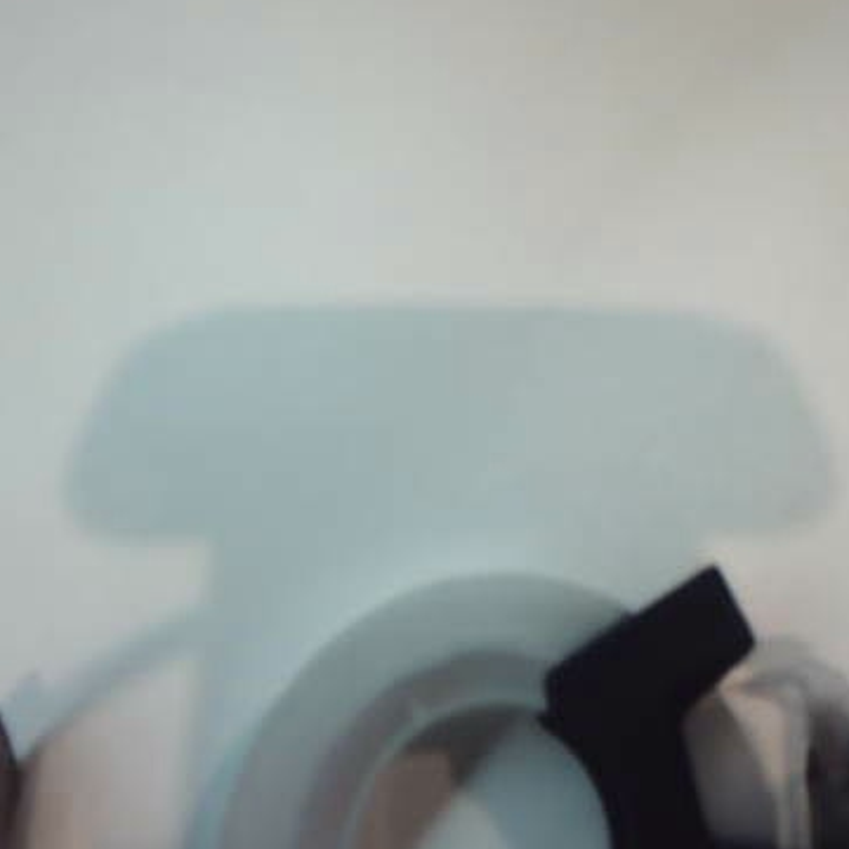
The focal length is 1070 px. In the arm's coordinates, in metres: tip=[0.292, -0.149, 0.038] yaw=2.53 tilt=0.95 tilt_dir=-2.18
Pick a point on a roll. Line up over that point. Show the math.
Roll: at (444, 748)
Spot straight below the gripper: (409, 758)
Gap right in the picture ≈ 0.003 m
Gap up in the picture ≈ 0.001 m
Picture right, in the arm's axes = (cos(yaw), sin(yaw)) = (cos(2.53), sin(2.53)) = (-0.819, 0.574)
Picture up, in the arm's axes = (-sin(yaw), cos(yaw)) = (-0.574, -0.819)
Move = gap right · picture right + gap up · picture up = 0.003 · (-0.819, 0.574) + 0.001 · (-0.574, -0.819) = (-0.003, 0.001) m
New position = tip + move = (0.292, -0.149) + (-0.003, 0.001) = (0.289, -0.148) m
Length of the move = √((-0.003)² + 0.001²) = 0.003 m
Lined up before moving (within 0.02 m)? 0.003 < 0.02, so yes
